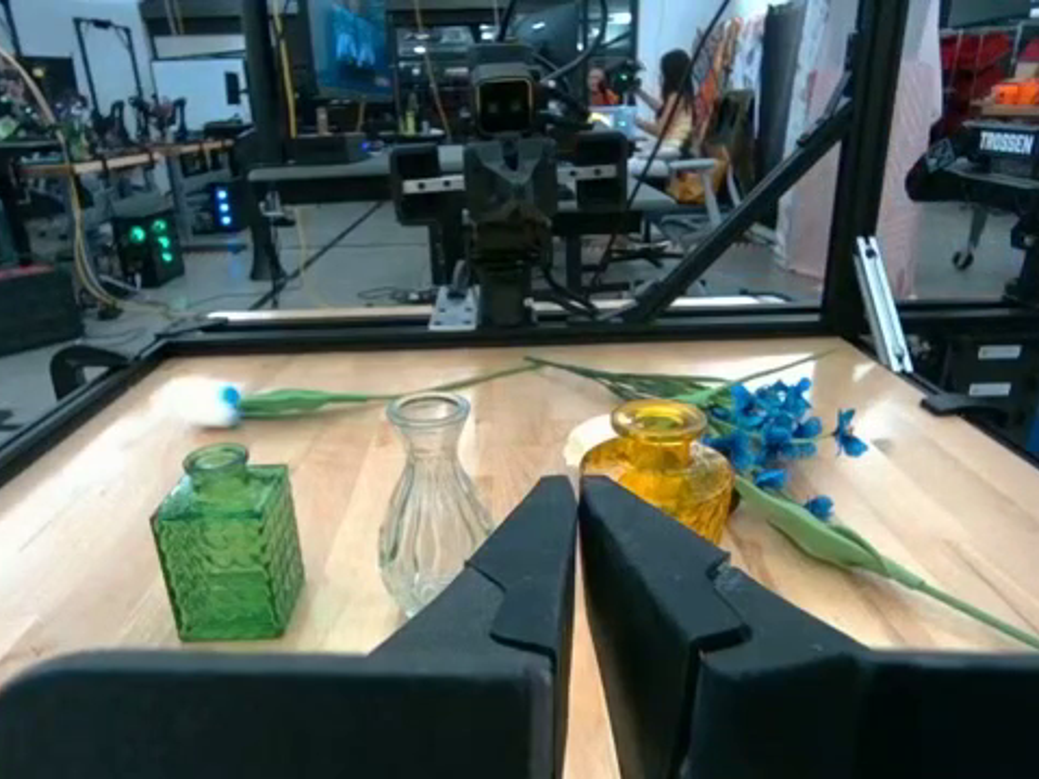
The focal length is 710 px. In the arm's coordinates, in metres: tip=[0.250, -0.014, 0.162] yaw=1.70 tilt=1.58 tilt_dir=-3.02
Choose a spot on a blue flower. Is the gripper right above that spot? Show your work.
Blue flower: at (821, 506)
Where the gripper would land: below the picture
Error right in the picture: about 0.167 m
Error up in the picture: about 0.271 m
Picture right, in the arm's axes = (cos(yaw), sin(yaw)) = (cos(1.70), sin(1.70)) = (-0.129, 0.992)
Picture up, in the arm's axes = (-sin(yaw), cos(yaw)) = (-0.992, -0.129)
Move = error right * picture right + error up * picture up = 0.167 * (-0.129, 0.992) + 0.271 * (-0.992, -0.129) = (-0.290, 0.131) m
Goal = tip + move = (0.250, -0.014) + (-0.290, 0.131) = (-0.040, 0.117) m
Distance to move = sqrt((-0.290)^2 + 0.131^2) = 0.318 m
Lined up (within 0.02 m)? 0.318 >= 0.02, so no
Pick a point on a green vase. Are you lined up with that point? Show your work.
Green vase: at (224, 519)
Where the gripper would land: below the picture
Error right in the picture: about -0.142 m
Error up in the picture: about 0.181 m
Picture right, in the arm's axes = (cos(yaw), sin(yaw)) = (cos(1.70), sin(1.70)) = (-0.129, 0.992)
Picture up, in the arm's axes = (-sin(yaw), cos(yaw)) = (-0.992, -0.129)
Move = error right * picture right + error up * picture up = -0.142 * (-0.129, 0.992) + 0.181 * (-0.992, -0.129) = (-0.161, -0.164) m
Goal = tip + move = (0.250, -0.014) + (-0.161, -0.164) = (0.089, -0.178) m
Distance to move = sqrt((-0.161)^2 + (-0.164)^2) = 0.230 m
Lined up (within 0.02 m)? 0.230 >= 0.02, so no
